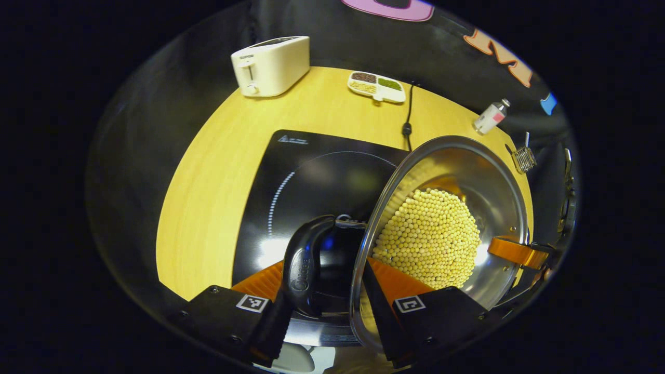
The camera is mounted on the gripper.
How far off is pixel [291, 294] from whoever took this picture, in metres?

0.08 metres

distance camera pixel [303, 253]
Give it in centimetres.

9 centimetres

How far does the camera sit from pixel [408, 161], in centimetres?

11 centimetres

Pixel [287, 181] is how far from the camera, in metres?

0.20 metres

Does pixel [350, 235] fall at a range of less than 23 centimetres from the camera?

Yes

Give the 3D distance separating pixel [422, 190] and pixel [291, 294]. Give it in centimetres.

19 centimetres

